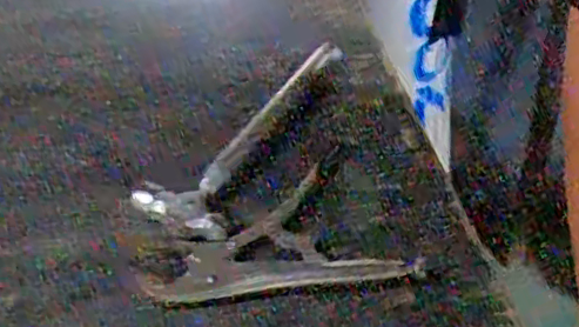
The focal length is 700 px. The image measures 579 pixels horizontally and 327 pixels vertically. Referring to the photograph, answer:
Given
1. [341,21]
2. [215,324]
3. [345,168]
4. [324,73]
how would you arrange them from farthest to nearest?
[341,21]
[324,73]
[345,168]
[215,324]

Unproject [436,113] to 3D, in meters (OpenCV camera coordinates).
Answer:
(0.264, -0.090, 1.253)

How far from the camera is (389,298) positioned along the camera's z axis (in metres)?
0.505

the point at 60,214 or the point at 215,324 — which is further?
the point at 60,214

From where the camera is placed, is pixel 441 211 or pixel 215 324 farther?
pixel 441 211

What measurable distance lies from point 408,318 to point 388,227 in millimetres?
91

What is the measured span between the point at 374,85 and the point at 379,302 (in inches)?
10.13

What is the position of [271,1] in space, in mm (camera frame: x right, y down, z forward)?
(-27, -247, 1077)

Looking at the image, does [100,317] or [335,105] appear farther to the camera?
[335,105]

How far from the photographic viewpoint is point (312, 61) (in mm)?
696

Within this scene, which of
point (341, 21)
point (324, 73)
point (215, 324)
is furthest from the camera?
point (341, 21)

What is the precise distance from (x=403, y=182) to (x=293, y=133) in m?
0.109

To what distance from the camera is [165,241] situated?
55.4 centimetres

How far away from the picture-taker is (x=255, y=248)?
1.809ft

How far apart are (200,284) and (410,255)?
0.523 feet

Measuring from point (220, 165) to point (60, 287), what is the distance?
0.161 m

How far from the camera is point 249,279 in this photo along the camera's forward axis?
1.726ft

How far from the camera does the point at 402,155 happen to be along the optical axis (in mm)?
628

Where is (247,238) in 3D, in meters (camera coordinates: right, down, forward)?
(-0.033, 0.059, 0.560)

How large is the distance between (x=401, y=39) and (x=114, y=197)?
766 millimetres

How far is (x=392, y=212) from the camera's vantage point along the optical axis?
57.7cm

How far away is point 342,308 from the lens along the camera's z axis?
503 millimetres

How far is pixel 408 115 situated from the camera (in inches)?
26.09
